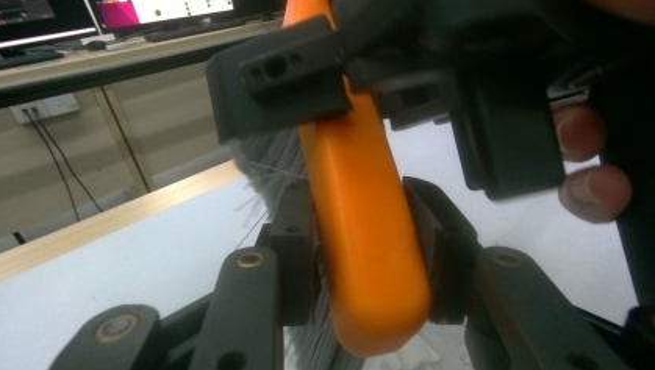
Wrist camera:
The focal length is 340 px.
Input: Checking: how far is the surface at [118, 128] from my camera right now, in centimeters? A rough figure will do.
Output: 128
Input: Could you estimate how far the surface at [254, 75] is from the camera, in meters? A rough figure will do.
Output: 0.09
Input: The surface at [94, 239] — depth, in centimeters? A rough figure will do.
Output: 39
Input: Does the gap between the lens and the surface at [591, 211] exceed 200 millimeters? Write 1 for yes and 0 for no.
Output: 0
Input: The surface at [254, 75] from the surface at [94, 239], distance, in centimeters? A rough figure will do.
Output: 40
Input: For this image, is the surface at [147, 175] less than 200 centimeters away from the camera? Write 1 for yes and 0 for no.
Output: 1
